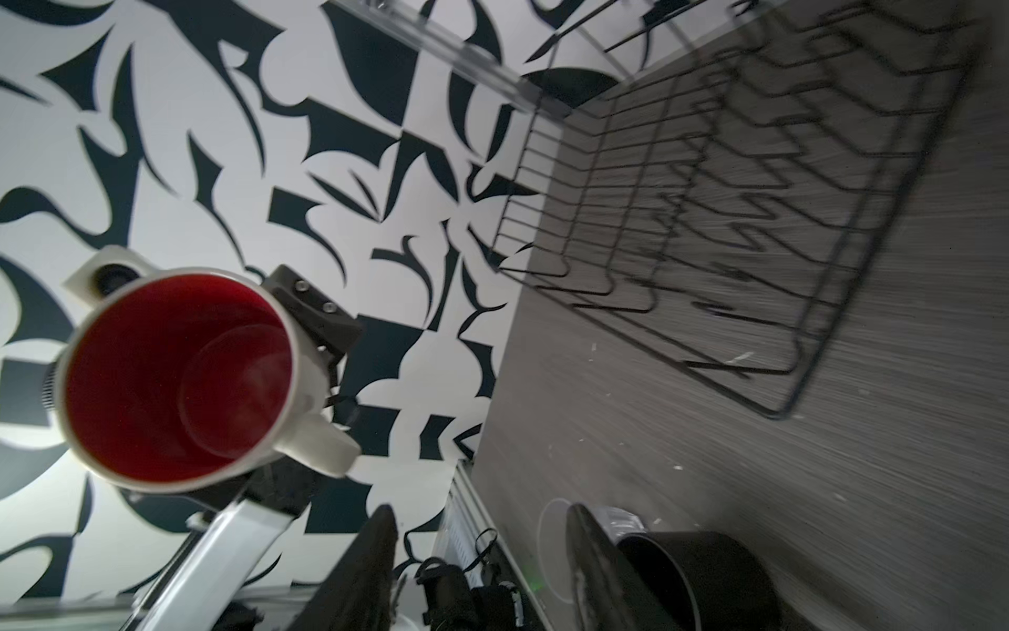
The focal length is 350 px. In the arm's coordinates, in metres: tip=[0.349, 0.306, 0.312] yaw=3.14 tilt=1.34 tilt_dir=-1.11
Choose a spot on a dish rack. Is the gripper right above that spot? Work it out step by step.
Dish rack: pixel (733, 176)
Spot straight below the gripper: (947, 556)
Offset right in the image ≈ 0.008 m (measured parallel to the ground, though from here the point appears left of the landing spot)
Offset up in the image ≈ 0.309 m
Image right, in the arm's axes = (cos(yaw), sin(yaw)) = (cos(3.14), sin(3.14)) = (-1.000, 0.002)
Image up, in the arm's axes = (-sin(yaw), cos(yaw)) = (-0.002, -1.000)
Move = offset right × image right + offset up × image up = 0.008 × (-1.000, 0.002) + 0.309 × (-0.002, -1.000) = (-0.009, -0.309) m
Goal = tip + move = (0.349, 0.306) + (-0.009, -0.309) = (0.340, -0.003) m
Length of the move = √((-0.009)² + (-0.309)²) = 0.309 m
Lined up (within 0.02 m)? 0.309 ≥ 0.02, so no
